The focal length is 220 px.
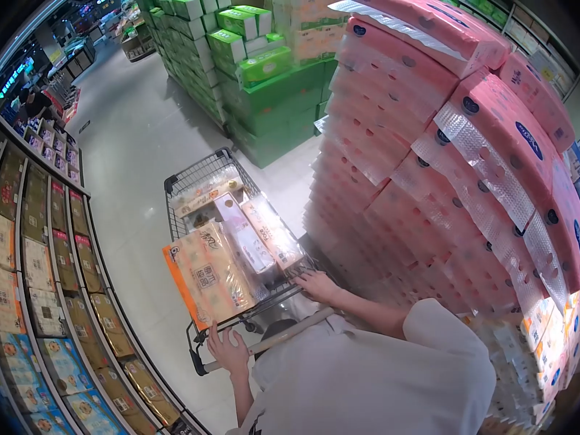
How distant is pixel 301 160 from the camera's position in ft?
5.806

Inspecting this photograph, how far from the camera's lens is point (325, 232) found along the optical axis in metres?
1.102

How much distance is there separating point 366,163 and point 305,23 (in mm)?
992

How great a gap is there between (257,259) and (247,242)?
2.71 inches

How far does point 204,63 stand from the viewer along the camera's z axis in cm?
111.0

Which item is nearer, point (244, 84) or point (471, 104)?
point (471, 104)

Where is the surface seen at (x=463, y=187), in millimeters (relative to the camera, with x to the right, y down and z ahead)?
(318, -56, 314)

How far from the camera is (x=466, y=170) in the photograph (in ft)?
1.042

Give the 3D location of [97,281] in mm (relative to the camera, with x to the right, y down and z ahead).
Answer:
(-1557, 517, 1243)

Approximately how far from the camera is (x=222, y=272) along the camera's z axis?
61.6 cm

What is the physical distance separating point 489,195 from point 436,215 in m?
0.133

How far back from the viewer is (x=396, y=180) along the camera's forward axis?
456 mm

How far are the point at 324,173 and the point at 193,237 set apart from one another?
1.608ft

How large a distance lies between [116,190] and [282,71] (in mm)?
1999

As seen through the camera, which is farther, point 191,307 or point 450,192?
point 191,307

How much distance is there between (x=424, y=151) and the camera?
0.347 m

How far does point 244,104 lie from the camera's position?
1295mm

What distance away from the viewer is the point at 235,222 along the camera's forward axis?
77.7 centimetres

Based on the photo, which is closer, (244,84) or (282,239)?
(282,239)

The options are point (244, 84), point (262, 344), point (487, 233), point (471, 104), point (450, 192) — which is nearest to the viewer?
point (471, 104)

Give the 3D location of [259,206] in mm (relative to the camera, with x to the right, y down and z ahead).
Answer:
(-110, -40, 790)

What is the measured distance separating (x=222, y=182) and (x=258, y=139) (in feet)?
2.656

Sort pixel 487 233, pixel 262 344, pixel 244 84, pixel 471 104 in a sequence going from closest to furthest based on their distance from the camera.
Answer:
1. pixel 471 104
2. pixel 487 233
3. pixel 262 344
4. pixel 244 84
